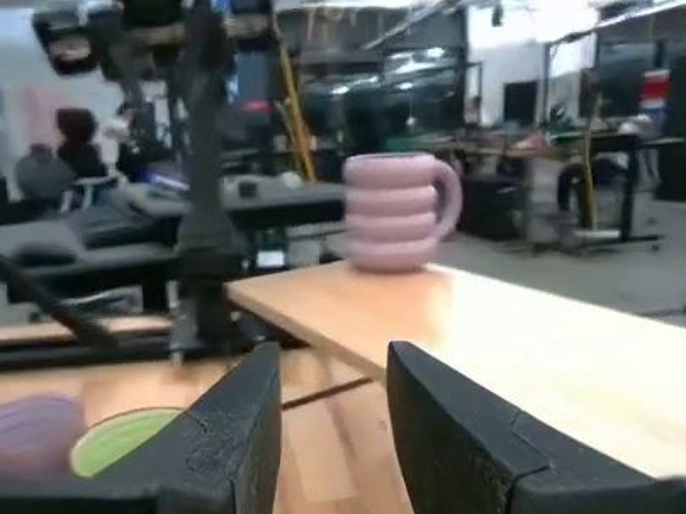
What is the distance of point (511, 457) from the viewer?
0.209 ft

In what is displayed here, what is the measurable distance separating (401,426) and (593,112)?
16.232 feet

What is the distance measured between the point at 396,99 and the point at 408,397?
5.324 meters

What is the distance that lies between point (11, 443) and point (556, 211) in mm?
4688

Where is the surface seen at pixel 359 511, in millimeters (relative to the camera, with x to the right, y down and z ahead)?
(12, 194, 416)

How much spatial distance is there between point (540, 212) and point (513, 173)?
39.9 centimetres

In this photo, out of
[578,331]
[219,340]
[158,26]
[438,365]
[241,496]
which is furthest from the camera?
[219,340]

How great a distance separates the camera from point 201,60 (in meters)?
0.438

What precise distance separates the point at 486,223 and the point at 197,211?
4307 mm

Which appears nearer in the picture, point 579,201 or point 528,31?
point 579,201

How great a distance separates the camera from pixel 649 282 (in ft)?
12.059

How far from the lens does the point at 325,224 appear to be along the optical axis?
1.201 meters

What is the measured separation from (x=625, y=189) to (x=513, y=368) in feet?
14.974

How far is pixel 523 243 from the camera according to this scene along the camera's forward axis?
4.636 m

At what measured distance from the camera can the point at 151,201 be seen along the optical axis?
1102 millimetres

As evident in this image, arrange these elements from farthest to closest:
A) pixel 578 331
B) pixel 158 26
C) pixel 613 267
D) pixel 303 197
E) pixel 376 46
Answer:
pixel 376 46
pixel 613 267
pixel 303 197
pixel 158 26
pixel 578 331

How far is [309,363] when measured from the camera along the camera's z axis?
2.235 ft

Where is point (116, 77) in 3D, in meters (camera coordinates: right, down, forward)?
(-0.181, -0.144, 0.422)

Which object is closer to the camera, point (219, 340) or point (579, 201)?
point (219, 340)

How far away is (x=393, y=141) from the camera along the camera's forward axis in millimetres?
5239

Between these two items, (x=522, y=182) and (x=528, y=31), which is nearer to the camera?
(x=522, y=182)

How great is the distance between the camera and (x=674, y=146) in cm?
481.0

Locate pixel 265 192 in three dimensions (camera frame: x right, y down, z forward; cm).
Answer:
(-16.7, -13.7, 116.0)
